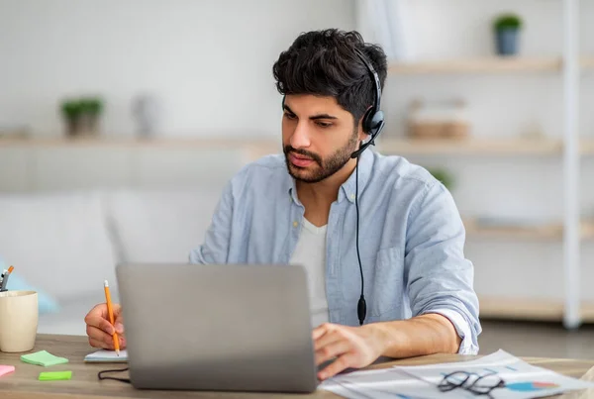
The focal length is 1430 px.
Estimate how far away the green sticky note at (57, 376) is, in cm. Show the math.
Endpoints: (38, 376), (72, 375)
Actual size ≈ 6.5 cm
Size in the image = √((72 - 38)² + (376 - 375)²) = 34 px
Depth = focal length × actual size / size in the image = 1430 × 6.5 / 34 = 273.4 cm
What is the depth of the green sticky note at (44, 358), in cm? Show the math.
Endpoints: (23, 355), (66, 363)
Actual size ≈ 8.9 cm
Size in the image = √((66 - 23)² + (363 - 355)²) = 44 px
Depth = focal length × actual size / size in the image = 1430 × 8.9 / 44 = 289.2 cm
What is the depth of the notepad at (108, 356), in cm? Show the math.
Endpoints: (85, 356), (127, 356)
Actual size ≈ 8.7 cm
Size in the image = 127 - 85 = 42 px
Depth = focal length × actual size / size in the image = 1430 × 8.7 / 42 = 296.2 cm
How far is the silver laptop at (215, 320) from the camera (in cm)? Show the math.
Endpoints: (123, 325), (311, 327)
Actual size ≈ 34.0 cm
Size in the image = √((311 - 123)² + (327 - 325)²) = 188 px
Depth = focal length × actual size / size in the image = 1430 × 34.0 / 188 = 258.6 cm
